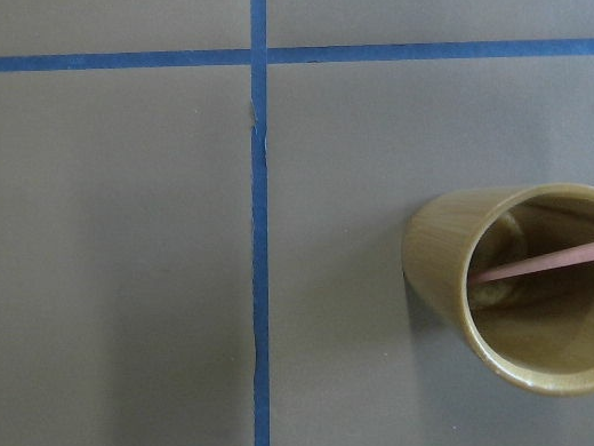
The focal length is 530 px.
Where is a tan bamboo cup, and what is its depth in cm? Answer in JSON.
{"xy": [431, 255], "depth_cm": 25.8}
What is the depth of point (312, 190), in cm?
34.2
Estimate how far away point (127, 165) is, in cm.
34.9
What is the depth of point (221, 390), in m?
0.347
